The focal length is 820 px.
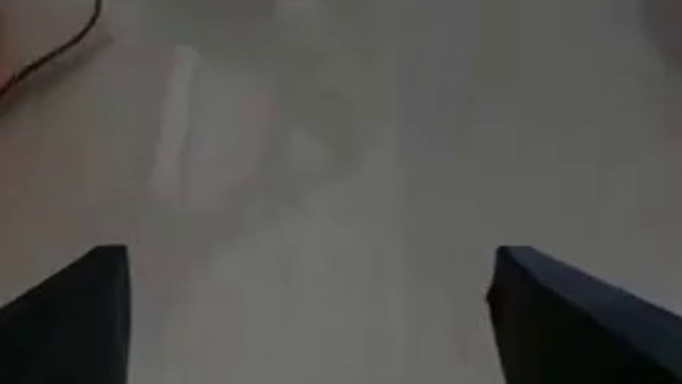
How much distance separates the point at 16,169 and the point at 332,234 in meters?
0.15

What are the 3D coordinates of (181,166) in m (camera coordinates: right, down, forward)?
(-0.071, -0.011, 0.356)

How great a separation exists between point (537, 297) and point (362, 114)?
0.28 meters

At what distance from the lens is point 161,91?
38.1 centimetres

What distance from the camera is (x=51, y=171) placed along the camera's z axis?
35.8 cm

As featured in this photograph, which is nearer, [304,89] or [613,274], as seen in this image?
[613,274]

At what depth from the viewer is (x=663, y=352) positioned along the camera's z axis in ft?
0.26

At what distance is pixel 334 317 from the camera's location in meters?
0.31

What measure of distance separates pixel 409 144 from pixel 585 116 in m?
0.07

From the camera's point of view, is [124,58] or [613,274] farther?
[124,58]

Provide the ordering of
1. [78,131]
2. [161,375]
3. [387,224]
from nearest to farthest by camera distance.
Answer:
[161,375] < [387,224] < [78,131]

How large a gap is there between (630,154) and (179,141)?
0.19 metres

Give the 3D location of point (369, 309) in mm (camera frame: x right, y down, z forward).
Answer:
(10, 44, 314)

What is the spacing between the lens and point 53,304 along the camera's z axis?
0.271 feet

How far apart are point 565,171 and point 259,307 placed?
5.33 inches

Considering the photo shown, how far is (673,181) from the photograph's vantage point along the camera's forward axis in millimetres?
339

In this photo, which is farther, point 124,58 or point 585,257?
point 124,58

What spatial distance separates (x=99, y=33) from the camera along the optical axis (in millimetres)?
404

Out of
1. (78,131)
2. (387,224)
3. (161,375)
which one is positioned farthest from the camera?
(78,131)

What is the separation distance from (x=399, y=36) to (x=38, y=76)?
0.18 m

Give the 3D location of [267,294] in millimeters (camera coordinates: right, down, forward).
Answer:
(-30, 40, 319)

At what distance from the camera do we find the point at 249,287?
1.054 ft

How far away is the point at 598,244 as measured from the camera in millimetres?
325
